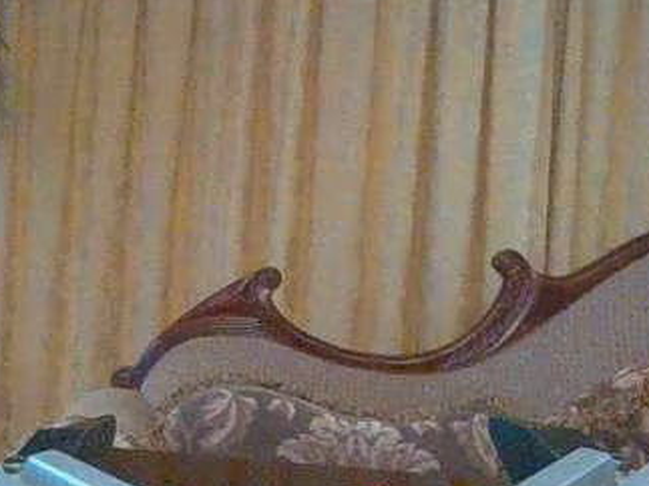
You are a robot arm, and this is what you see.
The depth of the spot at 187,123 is 2.36m.
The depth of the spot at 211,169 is 2.36m.
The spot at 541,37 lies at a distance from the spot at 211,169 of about 1.03m.
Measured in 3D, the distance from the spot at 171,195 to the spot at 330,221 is 0.49m.
